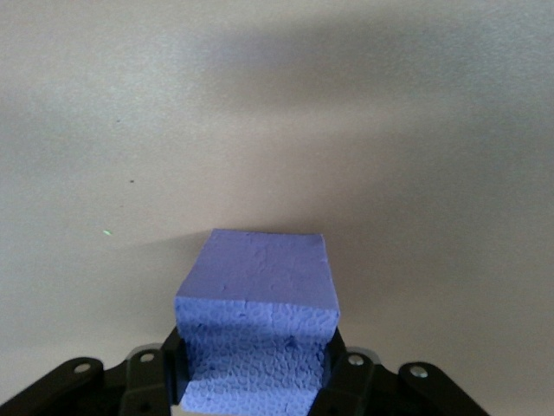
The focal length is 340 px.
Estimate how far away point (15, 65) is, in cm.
14.8
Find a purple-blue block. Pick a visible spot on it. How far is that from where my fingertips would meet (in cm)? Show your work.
Where the fingertips would meet: pixel (258, 338), depth ≈ 16.4 cm
Purple-blue block: pixel (256, 303), depth ≈ 12.0 cm
Ahead = object depth - fingertip depth = 12.0 - 16.4 = -4.4 cm
Right of the fingertips ≈ 0.2 cm
Down from the fingertips ≈ -2.9 cm
Total distance = √(ahead² + right² + down²) = √((-4.4)² + 0.2² + (-2.9)²) = 5.3 cm
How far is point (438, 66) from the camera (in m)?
0.145
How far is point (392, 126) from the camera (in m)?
0.154
